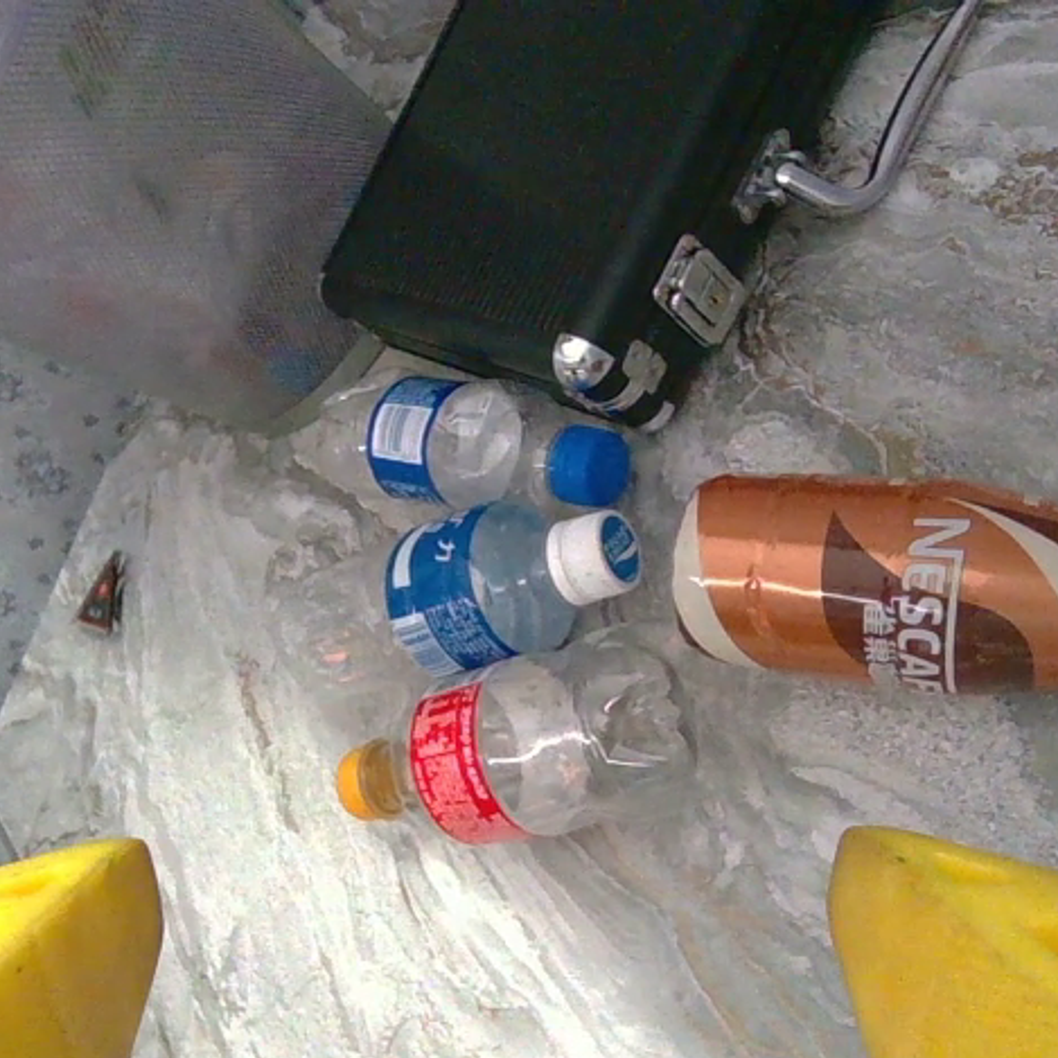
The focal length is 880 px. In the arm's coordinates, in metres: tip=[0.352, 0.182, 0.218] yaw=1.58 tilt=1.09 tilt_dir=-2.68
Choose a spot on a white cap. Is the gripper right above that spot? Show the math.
White cap: at (592, 558)
Going straight down, the gripper lands at: (989, 940)
Offset right in the picture ~ -0.083 m
Offset up in the picture ~ 0.123 m
Picture right, in the arm's axes = (cos(yaw), sin(yaw)) = (cos(1.58), sin(1.58)) = (-0.009, 1.000)
Picture up, in the arm's axes = (-sin(yaw), cos(yaw)) = (-1.000, -0.009)
Move = offset right * picture right + offset up * picture up = -0.083 * (-0.009, 1.000) + 0.123 * (-1.000, -0.009) = (-0.122, -0.084) m
Goal = tip + move = (0.352, 0.182) + (-0.122, -0.084) = (0.230, 0.098) m
Distance to move = sqrt((-0.122)**2 + (-0.084)**2) = 0.148 m
Lined up (within 0.02 m)? 0.148 >= 0.02, so no
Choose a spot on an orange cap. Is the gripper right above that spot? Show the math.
Orange cap: at (368, 781)
Going straight down, the gripper lands at: (989, 940)
Offset right in the picture ~ -0.195 m
Offset up in the picture ~ 0.066 m
Picture right, in the arm's axes = (cos(yaw), sin(yaw)) = (cos(1.58), sin(1.58)) = (-0.009, 1.000)
Picture up, in the arm's axes = (-sin(yaw), cos(yaw)) = (-1.000, -0.009)
Move = offset right * picture right + offset up * picture up = -0.195 * (-0.009, 1.000) + 0.066 * (-1.000, -0.009) = (-0.064, -0.196) m
Goal = tip + move = (0.352, 0.182) + (-0.064, -0.196) = (0.288, -0.014) m
Distance to move = sqrt((-0.064)**2 + (-0.196)**2) = 0.206 m
Lined up (within 0.02 m)? 0.206 >= 0.02, so no
